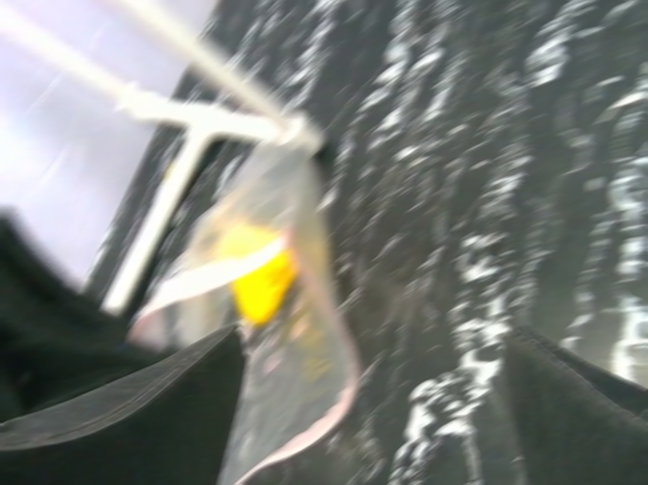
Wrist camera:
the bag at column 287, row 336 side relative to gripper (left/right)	left
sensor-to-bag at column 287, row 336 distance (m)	0.45
